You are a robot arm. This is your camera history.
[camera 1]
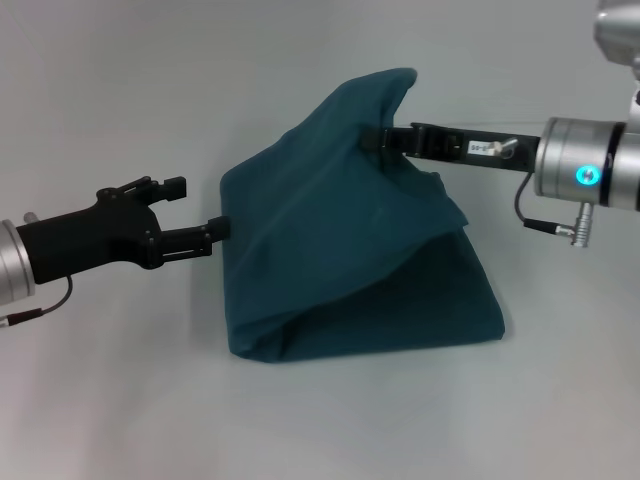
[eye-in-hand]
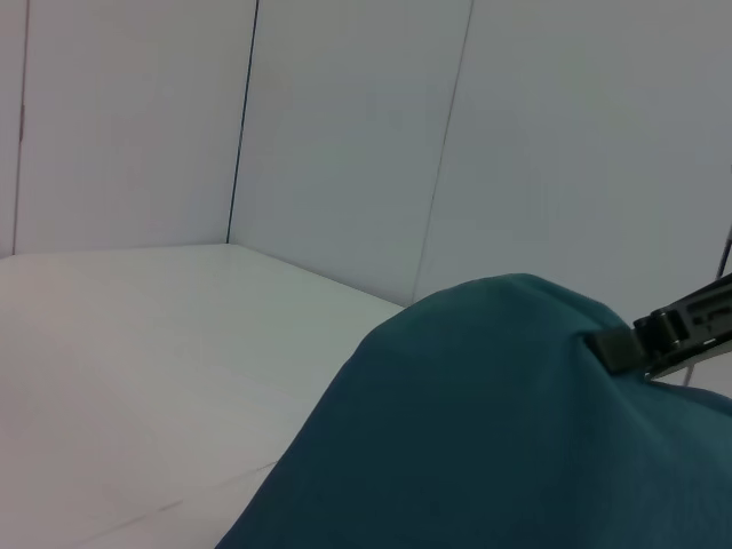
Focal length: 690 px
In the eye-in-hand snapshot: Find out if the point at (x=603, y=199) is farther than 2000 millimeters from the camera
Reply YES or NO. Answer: NO.
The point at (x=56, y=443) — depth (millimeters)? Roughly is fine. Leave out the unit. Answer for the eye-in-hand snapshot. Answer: 508
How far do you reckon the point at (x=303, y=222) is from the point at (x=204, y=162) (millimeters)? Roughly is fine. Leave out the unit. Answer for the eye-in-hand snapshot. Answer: 192
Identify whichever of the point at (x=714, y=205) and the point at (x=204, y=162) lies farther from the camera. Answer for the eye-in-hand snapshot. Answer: point at (x=204, y=162)
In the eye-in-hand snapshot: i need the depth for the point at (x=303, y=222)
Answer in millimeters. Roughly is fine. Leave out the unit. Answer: 1154
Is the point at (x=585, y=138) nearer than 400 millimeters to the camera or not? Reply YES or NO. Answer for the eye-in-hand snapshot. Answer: NO.
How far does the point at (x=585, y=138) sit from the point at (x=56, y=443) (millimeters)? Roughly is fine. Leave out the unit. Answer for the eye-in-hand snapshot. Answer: 686
